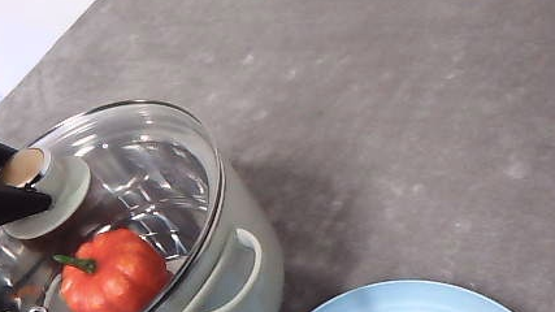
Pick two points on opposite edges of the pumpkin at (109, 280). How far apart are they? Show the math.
Physical size ≈ 7.6 cm
Opposite edges: (65, 303), (159, 255)
Size in pixels = √((159 - 65)² + (303 - 255)²) = 106 px
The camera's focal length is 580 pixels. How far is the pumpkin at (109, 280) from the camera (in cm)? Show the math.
Depth = focal length × physical size / size in pixels = 580 × 7.6 / 106 = 41.6 cm
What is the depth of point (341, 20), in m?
0.688
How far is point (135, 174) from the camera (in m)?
0.507
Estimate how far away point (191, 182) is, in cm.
47.2
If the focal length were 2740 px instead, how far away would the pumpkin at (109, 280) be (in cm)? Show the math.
Depth = focal length × physical size / size in pixels = 2740 × 7.6 / 106 = 196.5 cm
